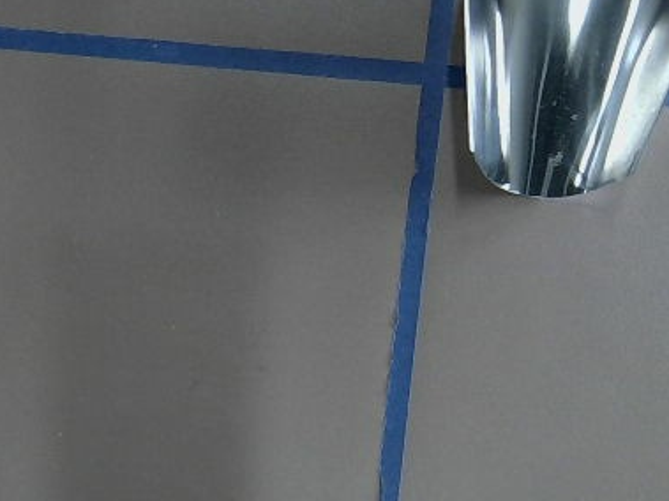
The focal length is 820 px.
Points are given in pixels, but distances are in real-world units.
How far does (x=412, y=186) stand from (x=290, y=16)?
0.094 meters

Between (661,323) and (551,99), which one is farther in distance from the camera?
(661,323)

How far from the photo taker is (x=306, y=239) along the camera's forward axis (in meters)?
0.368

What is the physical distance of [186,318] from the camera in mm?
367

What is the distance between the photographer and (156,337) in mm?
366

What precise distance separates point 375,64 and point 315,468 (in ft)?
0.602

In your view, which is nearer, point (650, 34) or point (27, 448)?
point (650, 34)

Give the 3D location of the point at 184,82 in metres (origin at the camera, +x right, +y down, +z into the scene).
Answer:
(-0.068, -0.077, 0.371)

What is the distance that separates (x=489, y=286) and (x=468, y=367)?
0.037 metres

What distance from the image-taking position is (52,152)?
0.369 metres

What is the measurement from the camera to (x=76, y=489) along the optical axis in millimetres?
363

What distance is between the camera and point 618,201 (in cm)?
37.0

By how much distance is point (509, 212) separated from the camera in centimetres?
36.9

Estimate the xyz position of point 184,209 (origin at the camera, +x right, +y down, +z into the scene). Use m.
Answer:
(-0.068, -0.019, 0.368)

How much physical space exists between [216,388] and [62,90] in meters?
0.154

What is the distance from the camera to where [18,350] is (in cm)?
36.5

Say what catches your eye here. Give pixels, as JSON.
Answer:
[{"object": "metal scoop", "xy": [588, 18]}]
